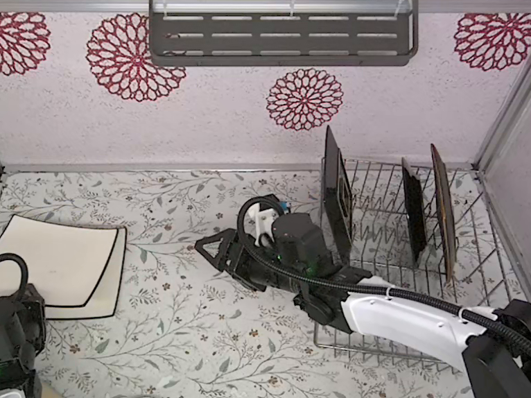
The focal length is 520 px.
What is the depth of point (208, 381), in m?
0.911
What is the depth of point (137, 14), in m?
0.982
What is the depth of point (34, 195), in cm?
118.7
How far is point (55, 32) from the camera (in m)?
1.003
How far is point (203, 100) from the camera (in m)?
1.136
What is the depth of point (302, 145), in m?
1.246
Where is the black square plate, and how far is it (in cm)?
(337, 197), 92.2 cm
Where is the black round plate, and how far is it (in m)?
(413, 188), 0.953 m
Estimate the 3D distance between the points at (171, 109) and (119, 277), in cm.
39.3
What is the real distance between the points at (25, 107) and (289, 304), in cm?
71.1
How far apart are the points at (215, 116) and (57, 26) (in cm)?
37.9
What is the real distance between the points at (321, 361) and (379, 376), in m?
0.104
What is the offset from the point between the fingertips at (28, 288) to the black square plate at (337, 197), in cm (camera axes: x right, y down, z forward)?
54.2, -15.7, 2.8
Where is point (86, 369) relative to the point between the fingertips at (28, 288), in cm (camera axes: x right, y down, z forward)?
9.4, 15.1, 3.2
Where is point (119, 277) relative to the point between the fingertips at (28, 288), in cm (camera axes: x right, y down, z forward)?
13.3, -0.2, 13.5
